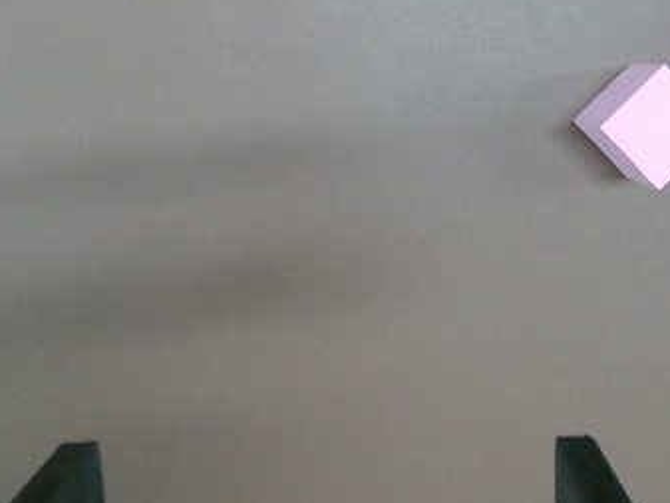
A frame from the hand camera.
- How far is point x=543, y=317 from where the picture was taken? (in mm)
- 582 mm
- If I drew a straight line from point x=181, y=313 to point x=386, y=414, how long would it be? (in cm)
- 17.3 cm
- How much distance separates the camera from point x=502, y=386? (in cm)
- 59.6 cm
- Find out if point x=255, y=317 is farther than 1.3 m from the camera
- No
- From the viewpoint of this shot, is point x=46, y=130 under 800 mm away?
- Yes
